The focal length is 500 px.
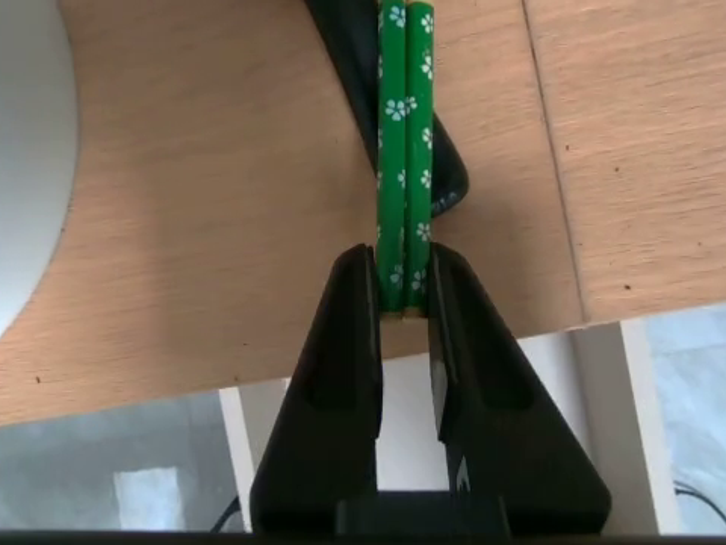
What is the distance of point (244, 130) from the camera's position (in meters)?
0.162

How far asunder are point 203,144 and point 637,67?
13.8cm

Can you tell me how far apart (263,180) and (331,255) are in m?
0.033

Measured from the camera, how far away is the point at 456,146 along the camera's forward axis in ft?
0.513

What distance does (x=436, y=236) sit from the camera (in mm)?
155

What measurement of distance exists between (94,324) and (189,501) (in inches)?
36.82

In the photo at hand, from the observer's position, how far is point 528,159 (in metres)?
0.153

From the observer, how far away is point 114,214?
0.164 m

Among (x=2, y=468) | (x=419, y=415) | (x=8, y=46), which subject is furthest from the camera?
(x=2, y=468)

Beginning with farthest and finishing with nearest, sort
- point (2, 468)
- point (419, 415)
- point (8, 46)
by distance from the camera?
point (2, 468) > point (419, 415) > point (8, 46)

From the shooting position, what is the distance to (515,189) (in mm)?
153

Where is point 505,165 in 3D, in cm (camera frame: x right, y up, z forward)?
(4.4, 3.3, 15.4)

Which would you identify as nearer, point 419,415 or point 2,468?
point 419,415

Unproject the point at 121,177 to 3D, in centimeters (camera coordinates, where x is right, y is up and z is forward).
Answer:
(-8.0, 3.1, 16.4)

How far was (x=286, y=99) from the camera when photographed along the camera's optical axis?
161 mm

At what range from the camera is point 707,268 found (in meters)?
0.146

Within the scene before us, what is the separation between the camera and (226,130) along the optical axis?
16.2 cm

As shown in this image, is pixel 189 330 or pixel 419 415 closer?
pixel 189 330

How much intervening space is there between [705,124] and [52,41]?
0.193 meters

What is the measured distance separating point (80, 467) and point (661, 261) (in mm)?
1136

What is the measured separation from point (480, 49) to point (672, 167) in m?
0.068

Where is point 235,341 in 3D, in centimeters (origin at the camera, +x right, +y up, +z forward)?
(-4.1, -2.2, 16.1)
